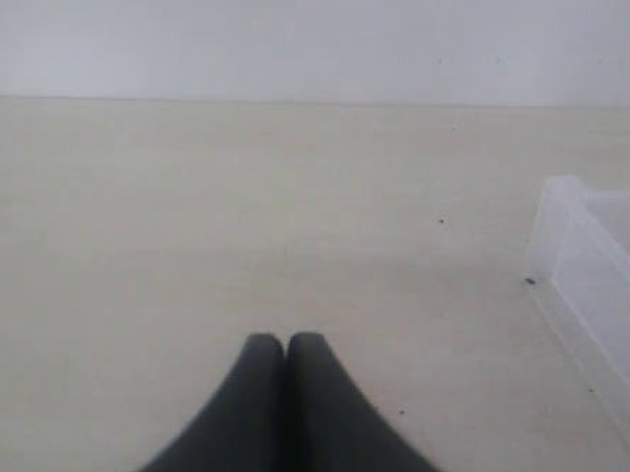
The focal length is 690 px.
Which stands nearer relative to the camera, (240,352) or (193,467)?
(193,467)

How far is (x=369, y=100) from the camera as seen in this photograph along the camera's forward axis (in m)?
0.659

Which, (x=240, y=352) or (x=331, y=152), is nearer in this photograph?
(x=240, y=352)

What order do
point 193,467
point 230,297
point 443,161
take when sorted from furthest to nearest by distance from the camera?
1. point 443,161
2. point 230,297
3. point 193,467

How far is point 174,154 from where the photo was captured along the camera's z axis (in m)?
0.578

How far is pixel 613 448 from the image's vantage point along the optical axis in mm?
330

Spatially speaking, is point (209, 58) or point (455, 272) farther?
point (209, 58)

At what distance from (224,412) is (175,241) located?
0.391 m

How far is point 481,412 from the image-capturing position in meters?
0.348

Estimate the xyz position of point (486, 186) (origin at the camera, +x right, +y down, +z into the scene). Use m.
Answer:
(0.131, -0.038, 0.536)

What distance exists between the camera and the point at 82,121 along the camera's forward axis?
0.630 metres

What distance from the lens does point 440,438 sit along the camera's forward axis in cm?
33.3

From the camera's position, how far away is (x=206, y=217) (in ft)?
1.623

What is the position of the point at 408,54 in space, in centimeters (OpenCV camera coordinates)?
(8.4, -16.5, 63.2)

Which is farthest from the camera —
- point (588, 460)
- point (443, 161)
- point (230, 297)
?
point (443, 161)

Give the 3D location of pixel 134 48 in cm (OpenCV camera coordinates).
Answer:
(-16.5, -17.1, 62.7)

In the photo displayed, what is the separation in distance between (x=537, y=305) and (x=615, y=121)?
0.294 metres

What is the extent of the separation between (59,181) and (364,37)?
29.1 centimetres

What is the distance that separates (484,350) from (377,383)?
0.066 metres

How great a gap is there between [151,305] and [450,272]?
0.614ft

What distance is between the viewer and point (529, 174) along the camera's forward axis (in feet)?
1.809

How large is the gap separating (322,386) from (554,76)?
2.018 ft

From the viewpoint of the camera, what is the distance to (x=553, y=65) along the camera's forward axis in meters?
0.639
